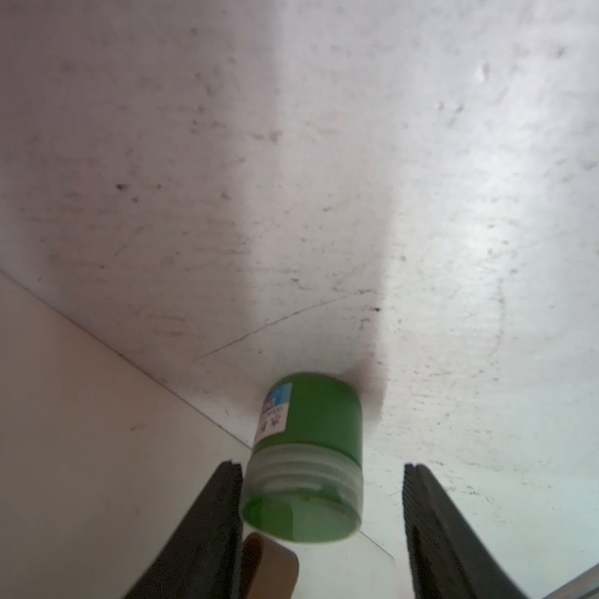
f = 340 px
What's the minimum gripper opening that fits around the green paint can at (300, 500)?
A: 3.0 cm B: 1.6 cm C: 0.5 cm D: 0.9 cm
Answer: A
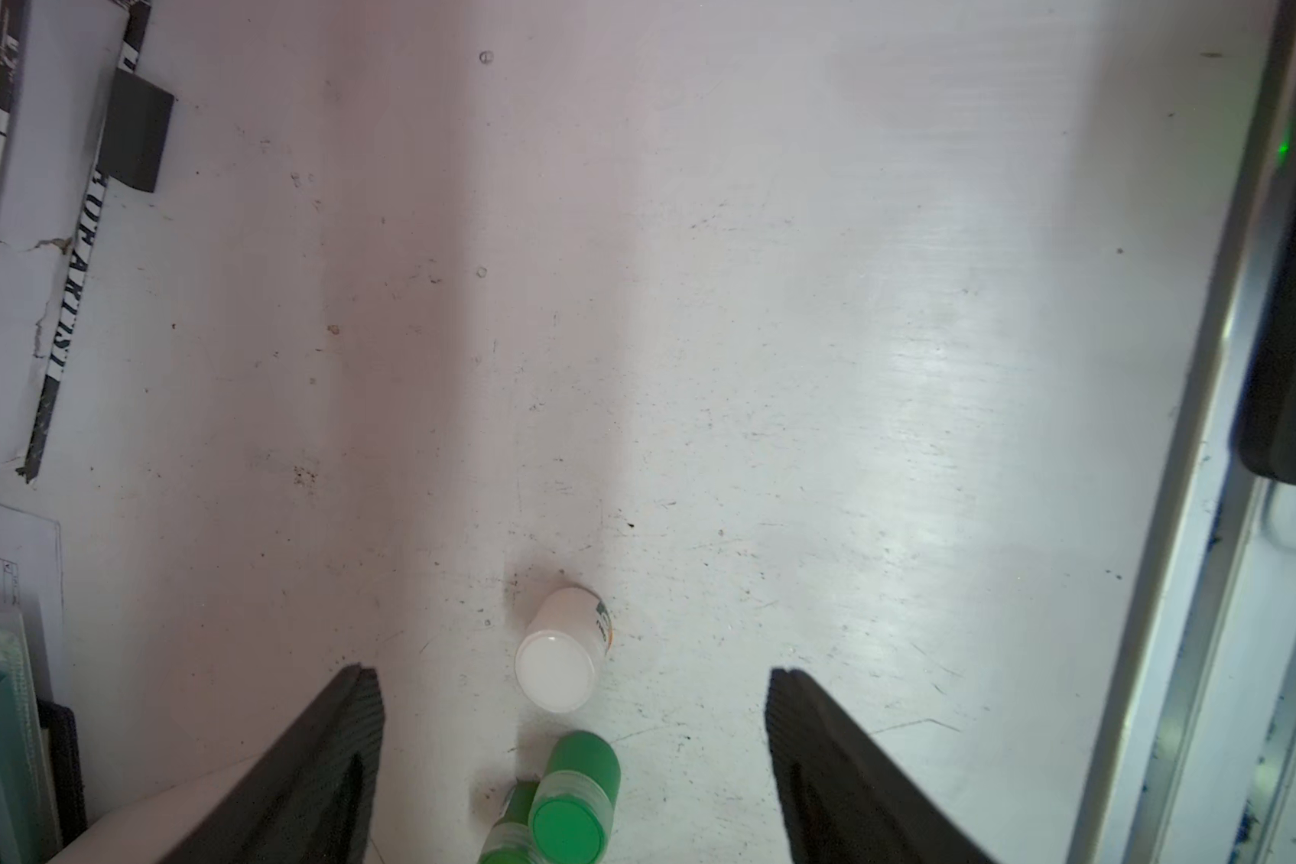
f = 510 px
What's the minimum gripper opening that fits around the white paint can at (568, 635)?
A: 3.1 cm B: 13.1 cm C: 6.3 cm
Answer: A
